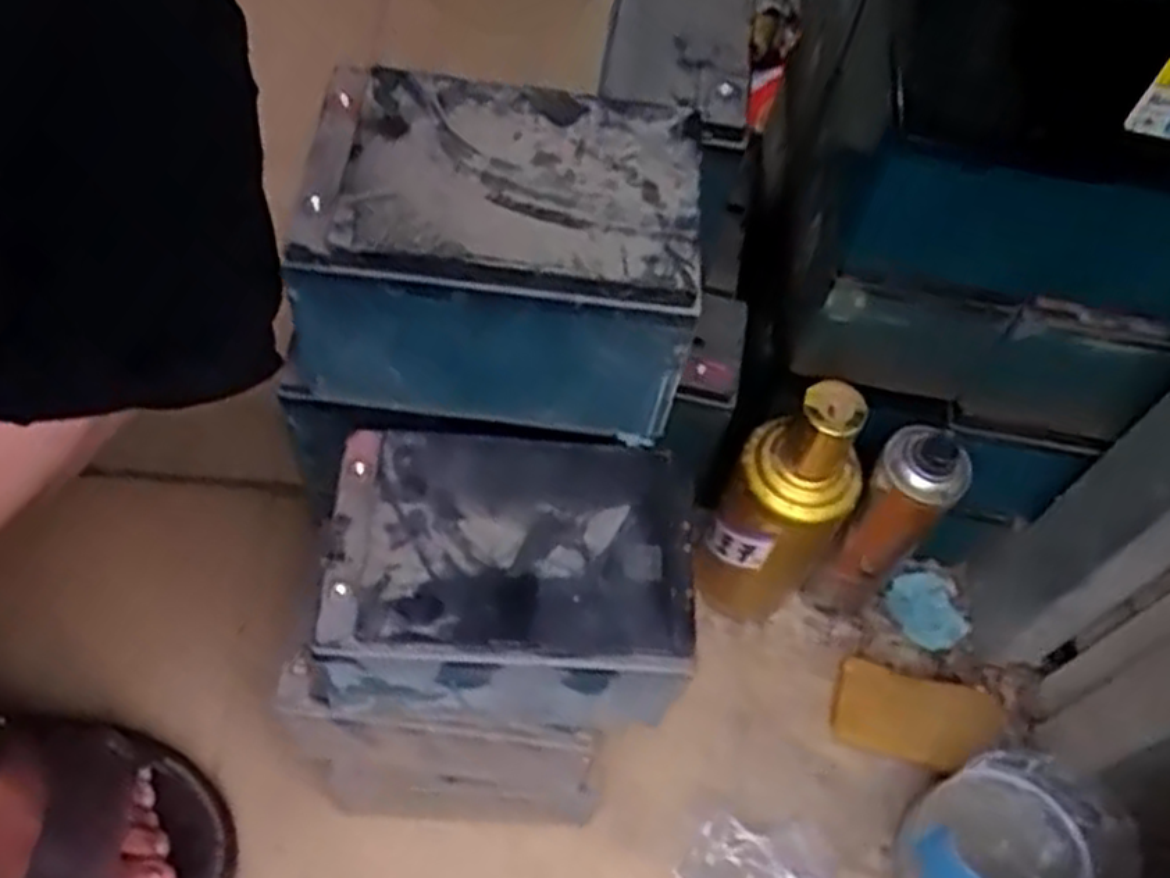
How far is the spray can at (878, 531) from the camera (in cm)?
65.6
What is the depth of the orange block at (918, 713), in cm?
67.8
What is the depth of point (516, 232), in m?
0.369
